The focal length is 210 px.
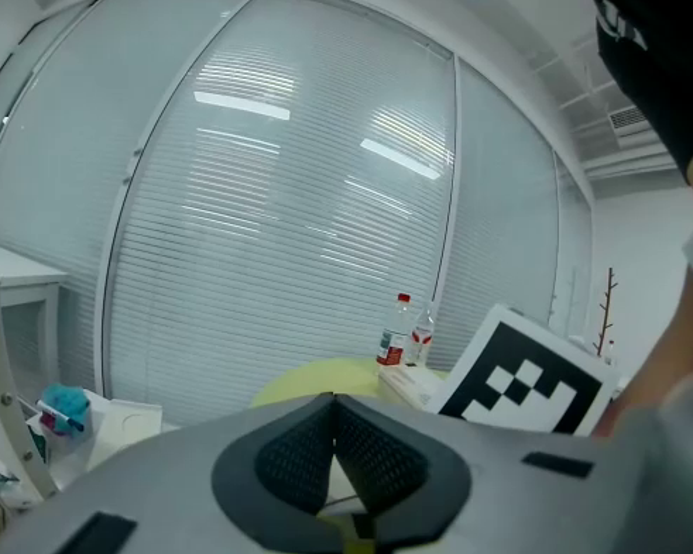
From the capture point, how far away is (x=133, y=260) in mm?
475

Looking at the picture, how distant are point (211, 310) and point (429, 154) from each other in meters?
0.993

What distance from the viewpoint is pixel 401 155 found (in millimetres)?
749

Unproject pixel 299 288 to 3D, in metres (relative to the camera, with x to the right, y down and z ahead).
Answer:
(-0.145, 0.035, 0.649)

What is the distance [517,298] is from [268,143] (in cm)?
134.3

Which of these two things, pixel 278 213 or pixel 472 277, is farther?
pixel 472 277

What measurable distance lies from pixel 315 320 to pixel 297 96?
0.792m

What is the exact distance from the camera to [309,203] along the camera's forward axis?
0.650 meters

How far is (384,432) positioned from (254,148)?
2.502 ft

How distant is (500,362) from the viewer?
7.9 cm

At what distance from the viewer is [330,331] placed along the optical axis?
68.3 cm

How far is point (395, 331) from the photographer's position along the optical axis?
1.762ft

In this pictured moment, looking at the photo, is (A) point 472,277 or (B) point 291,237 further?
(A) point 472,277

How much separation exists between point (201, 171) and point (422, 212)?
0.775 m

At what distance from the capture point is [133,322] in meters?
0.475

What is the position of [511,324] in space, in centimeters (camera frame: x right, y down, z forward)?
(7.5, 2.1, 8.3)

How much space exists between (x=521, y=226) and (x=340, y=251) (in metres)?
1.054

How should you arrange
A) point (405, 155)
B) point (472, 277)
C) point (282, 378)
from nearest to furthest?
point (282, 378), point (405, 155), point (472, 277)

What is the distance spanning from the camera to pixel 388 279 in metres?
0.741

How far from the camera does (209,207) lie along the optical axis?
553 mm

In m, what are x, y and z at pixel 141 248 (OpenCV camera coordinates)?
(-0.618, -0.096, 0.484)

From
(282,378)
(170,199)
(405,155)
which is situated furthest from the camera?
(405,155)
